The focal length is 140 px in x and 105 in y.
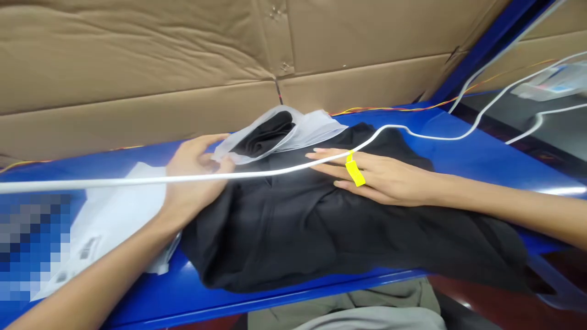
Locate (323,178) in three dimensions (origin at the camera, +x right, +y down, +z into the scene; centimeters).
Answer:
(3.4, 2.7, 21.5)

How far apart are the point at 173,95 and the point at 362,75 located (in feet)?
1.272

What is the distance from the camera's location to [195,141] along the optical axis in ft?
0.658

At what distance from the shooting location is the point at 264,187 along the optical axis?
0.697 feet

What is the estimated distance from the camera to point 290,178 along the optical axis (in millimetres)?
221

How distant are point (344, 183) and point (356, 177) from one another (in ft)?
0.098

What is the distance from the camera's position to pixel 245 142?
0.762 feet

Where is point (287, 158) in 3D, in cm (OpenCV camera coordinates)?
(-2.3, -1.5, 25.8)

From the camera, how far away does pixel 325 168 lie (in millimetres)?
184

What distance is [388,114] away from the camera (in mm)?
380

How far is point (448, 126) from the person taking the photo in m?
0.406

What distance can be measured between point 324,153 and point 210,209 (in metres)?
0.182

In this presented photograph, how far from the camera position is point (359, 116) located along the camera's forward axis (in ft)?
1.265

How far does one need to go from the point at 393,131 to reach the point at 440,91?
0.818ft

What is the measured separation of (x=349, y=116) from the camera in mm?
384

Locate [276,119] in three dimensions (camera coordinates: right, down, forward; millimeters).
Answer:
(-43, -109, 263)
